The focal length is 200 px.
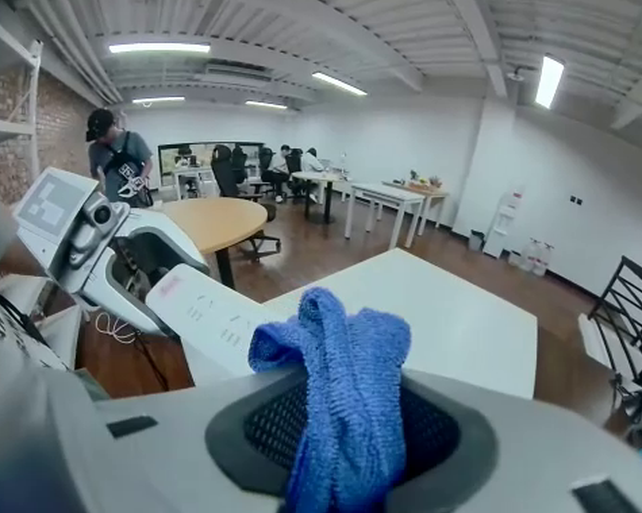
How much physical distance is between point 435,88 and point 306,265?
4.094 m

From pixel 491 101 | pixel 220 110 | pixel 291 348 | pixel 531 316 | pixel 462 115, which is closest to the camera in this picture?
pixel 291 348

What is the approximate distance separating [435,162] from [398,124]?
3.881 feet

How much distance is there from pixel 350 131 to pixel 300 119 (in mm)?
2048

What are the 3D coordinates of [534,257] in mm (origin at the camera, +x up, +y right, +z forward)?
(9, 3433, 2250)

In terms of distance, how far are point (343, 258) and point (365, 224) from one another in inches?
53.44

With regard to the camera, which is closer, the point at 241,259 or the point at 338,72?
the point at 241,259

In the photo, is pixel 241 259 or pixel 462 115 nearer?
pixel 241 259

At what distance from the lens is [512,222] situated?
7.851 ft

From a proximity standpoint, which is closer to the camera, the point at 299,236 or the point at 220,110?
the point at 299,236

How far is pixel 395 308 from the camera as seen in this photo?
487mm

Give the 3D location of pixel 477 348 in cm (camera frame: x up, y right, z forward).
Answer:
(-21.6, 35.5, 36.0)

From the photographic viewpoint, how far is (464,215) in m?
3.093

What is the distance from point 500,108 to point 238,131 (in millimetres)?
6163

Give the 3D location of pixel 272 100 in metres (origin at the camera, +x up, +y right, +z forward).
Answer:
(4.580, -1.560, 5.212)

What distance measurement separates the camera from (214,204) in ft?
4.280

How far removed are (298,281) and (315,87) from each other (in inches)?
211.21

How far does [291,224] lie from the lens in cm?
337.0

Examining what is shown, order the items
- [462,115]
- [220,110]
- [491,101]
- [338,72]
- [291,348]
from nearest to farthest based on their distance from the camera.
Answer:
[291,348], [491,101], [462,115], [338,72], [220,110]

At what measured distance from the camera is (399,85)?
334.9cm

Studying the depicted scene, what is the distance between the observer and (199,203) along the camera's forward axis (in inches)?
52.55

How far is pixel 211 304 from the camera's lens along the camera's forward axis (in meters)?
0.152

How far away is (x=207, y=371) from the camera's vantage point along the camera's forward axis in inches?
12.29
